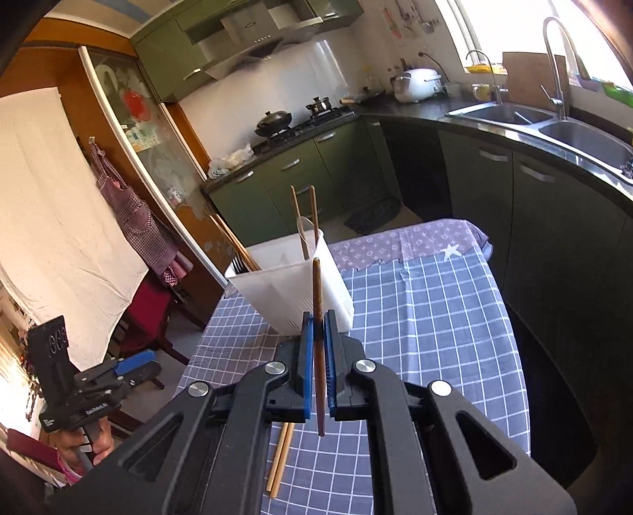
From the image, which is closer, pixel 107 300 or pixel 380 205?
pixel 107 300

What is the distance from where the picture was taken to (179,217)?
123.5cm

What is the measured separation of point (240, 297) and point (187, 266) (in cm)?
99.1

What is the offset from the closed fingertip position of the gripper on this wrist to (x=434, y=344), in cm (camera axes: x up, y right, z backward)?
(-7.5, 16.1, -15.9)

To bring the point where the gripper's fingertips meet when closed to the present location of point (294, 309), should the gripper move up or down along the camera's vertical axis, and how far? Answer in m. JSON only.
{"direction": "down", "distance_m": 0.031}

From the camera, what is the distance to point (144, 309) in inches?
45.22

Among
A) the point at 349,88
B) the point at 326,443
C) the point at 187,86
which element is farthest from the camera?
the point at 349,88

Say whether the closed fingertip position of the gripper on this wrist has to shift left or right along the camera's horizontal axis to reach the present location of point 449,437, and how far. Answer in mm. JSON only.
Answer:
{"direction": "right", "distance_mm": 31}

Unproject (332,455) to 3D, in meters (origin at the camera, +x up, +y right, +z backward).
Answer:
(-0.238, 0.023, -0.228)

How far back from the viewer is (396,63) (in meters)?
1.308

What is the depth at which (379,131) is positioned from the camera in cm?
138.8

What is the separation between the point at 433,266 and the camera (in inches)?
15.22

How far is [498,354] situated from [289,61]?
2.368 m

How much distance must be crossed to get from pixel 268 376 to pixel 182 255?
4.794ft

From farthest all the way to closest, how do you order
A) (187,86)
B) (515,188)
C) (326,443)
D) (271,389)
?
(187,86) → (515,188) → (326,443) → (271,389)

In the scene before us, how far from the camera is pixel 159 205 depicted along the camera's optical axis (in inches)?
42.40

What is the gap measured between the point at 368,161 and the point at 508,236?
1296 mm

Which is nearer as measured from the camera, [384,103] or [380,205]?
[384,103]

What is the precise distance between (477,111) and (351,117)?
0.985 metres

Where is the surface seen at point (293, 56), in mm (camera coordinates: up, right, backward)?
(1810, -184, -1577)

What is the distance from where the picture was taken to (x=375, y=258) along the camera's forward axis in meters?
0.465

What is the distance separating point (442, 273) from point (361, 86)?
7.183ft

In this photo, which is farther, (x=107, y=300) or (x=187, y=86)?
(x=187, y=86)

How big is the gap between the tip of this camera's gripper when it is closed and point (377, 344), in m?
0.235

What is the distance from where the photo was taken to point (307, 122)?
1811mm

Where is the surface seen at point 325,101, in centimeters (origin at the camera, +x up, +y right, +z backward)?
(127.1, 8.8, -163.5)

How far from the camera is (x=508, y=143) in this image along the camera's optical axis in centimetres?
46.8
